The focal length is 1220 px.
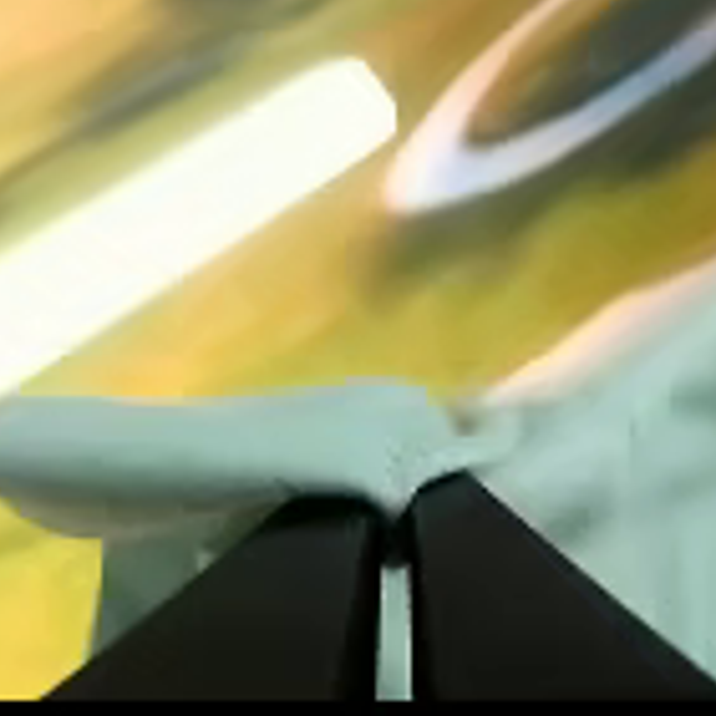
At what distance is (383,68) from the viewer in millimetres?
464

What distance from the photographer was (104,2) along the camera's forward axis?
1.426ft

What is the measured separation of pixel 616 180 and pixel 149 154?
0.624 feet

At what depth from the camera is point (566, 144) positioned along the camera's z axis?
48.8 cm

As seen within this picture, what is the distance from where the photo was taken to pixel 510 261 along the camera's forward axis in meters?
0.47

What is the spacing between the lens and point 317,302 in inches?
17.20

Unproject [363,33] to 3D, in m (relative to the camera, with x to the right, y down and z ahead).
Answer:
(0.002, -0.125, 0.463)

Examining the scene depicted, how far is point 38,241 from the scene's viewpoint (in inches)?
16.08

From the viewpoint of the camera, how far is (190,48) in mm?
443

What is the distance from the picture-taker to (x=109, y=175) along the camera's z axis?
422 millimetres

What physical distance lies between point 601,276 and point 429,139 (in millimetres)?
88

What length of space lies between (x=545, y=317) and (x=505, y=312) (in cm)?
1.7

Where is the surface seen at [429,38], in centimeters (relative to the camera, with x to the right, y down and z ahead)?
(2.8, -12.7, 47.7)

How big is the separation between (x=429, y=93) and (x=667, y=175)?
0.11 meters

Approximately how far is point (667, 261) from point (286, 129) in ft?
0.54

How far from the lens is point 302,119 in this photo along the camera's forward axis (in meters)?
0.45

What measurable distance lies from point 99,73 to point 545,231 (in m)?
0.18

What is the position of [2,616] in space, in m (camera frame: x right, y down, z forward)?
(-0.109, 0.080, 0.383)
